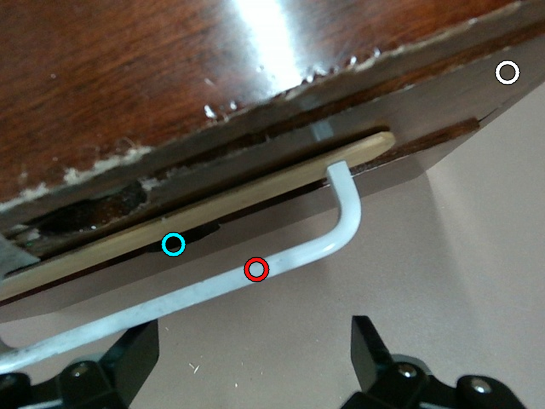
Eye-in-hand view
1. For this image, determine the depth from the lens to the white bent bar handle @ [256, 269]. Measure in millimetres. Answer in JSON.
{"result_mm": 123}
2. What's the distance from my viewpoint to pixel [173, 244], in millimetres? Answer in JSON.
{"result_mm": 173}
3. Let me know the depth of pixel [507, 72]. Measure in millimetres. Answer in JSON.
{"result_mm": 105}
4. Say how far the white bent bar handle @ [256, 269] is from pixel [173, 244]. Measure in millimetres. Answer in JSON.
{"result_mm": 68}
